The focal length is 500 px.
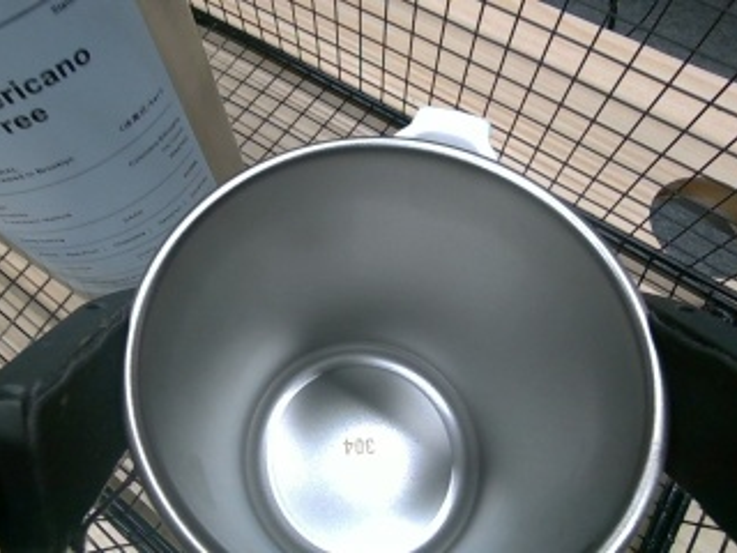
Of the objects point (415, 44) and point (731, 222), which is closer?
point (731, 222)

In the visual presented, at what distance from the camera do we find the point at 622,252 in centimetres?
22.1

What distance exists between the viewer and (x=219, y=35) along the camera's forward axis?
0.267 m

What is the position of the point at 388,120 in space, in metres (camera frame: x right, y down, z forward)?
(0.009, -0.076, 0.246)

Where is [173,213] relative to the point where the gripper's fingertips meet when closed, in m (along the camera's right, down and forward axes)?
(-0.061, -0.026, 0.038)

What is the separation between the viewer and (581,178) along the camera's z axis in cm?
23.6

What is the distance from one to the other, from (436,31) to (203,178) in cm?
17.9

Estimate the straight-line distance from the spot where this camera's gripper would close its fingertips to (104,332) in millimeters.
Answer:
58

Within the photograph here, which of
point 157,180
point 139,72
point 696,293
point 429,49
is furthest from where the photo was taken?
point 429,49

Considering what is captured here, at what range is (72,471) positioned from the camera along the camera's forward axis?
0.063 meters

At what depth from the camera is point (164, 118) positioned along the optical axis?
0.411 ft

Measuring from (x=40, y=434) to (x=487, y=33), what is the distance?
28.1 cm

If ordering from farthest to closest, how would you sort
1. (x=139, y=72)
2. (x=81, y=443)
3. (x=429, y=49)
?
(x=429, y=49) > (x=139, y=72) > (x=81, y=443)

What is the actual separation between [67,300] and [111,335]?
16.6 cm

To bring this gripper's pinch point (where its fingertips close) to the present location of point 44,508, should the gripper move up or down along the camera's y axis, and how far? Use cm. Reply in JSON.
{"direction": "down", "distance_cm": 2.1}

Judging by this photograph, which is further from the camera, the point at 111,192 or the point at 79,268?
the point at 79,268

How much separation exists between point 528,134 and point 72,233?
0.202 m

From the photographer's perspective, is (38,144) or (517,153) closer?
(38,144)

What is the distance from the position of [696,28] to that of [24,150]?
4.525ft

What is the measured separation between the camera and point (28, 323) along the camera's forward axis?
8.08 inches

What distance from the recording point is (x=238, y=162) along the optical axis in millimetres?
184

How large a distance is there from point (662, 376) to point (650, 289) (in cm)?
15.4

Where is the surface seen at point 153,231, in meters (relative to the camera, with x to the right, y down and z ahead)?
(-0.066, -0.014, 0.149)

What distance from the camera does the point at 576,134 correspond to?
24.6cm

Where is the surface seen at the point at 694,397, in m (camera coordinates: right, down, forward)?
(0.047, 0.018, 0.076)

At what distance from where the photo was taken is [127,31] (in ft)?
0.334

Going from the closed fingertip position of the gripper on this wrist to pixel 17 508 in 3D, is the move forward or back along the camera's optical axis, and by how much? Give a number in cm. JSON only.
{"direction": "back", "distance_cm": 5.7}
